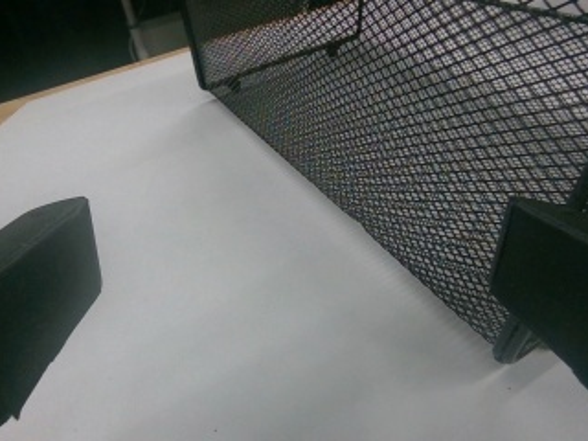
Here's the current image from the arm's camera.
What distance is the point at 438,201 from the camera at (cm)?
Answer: 22.8 centimetres
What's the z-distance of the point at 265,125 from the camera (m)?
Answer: 0.301 metres
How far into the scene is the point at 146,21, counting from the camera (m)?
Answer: 1.516 metres
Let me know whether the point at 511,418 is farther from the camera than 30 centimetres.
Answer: no
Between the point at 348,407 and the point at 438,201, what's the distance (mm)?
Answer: 127 millimetres
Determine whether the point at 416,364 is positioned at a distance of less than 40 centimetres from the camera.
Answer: yes
